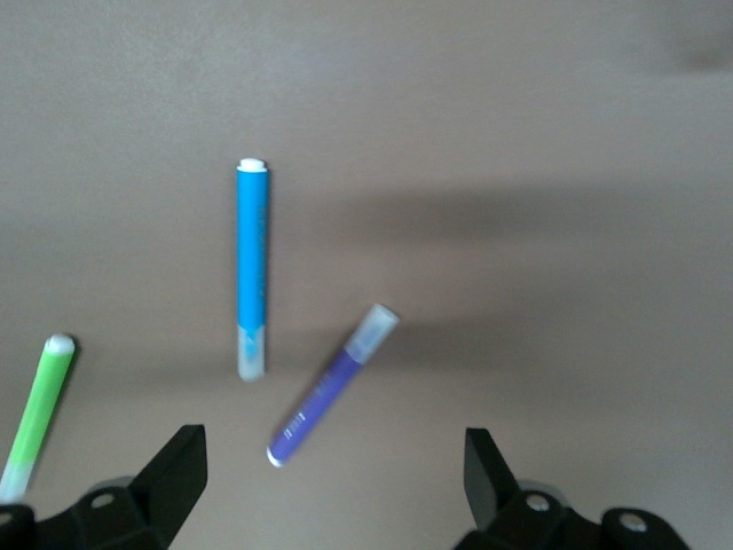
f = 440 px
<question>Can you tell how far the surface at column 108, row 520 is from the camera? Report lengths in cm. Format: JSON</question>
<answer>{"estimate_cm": 9.9}</answer>
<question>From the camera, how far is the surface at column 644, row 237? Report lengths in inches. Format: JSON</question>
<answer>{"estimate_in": 10.5}</answer>
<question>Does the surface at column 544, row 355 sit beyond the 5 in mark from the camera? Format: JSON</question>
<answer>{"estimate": true}</answer>
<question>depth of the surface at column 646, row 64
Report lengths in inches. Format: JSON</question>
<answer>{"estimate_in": 9.3}</answer>
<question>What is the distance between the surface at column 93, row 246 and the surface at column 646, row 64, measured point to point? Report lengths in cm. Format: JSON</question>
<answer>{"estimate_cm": 32.7}</answer>
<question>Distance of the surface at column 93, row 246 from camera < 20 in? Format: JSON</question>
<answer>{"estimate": true}</answer>
